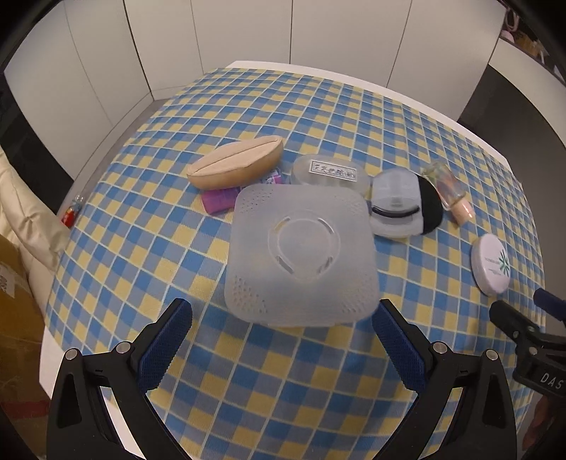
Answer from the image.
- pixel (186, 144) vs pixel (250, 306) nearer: Pixel (250, 306).
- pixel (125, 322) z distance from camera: 11.3cm.
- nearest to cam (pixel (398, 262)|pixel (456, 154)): Pixel (398, 262).
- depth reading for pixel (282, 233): 11.6cm.
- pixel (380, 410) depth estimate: 9.4cm.
